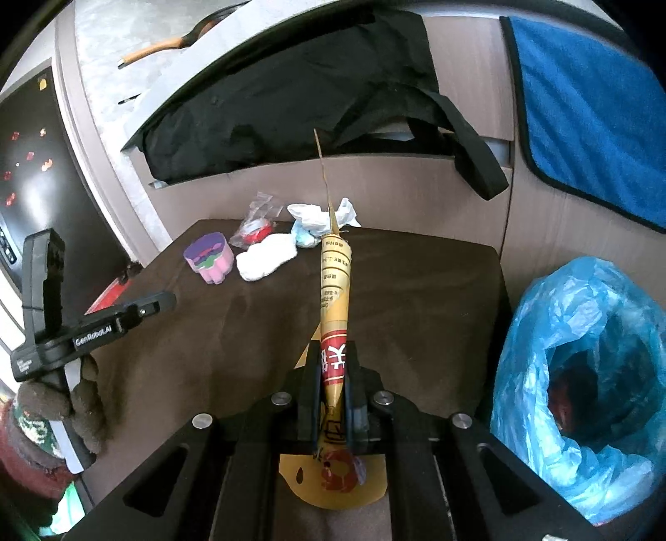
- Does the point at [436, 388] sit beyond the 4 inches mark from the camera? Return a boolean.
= True
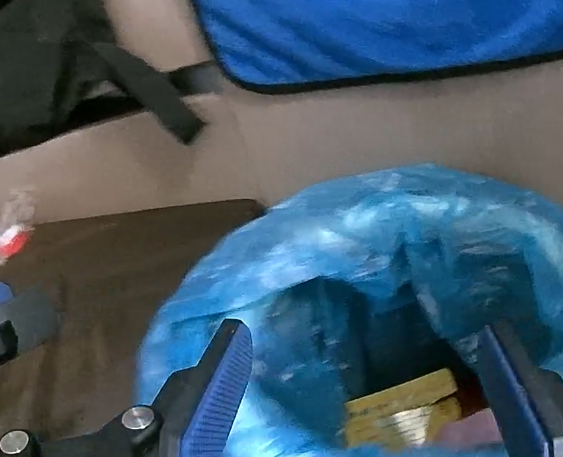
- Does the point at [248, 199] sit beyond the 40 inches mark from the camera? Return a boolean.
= False
